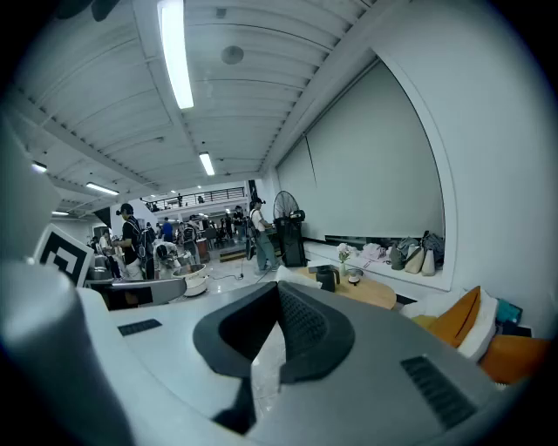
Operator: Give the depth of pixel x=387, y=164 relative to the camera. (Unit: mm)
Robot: 1098mm, roughly.
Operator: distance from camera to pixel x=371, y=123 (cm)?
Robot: Roughly 109cm.
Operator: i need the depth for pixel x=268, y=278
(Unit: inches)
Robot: Its depth is about 93in.
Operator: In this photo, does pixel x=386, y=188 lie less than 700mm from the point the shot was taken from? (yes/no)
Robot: no
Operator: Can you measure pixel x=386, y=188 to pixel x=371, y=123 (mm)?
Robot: 758mm or so.
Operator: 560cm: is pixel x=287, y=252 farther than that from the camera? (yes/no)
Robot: no
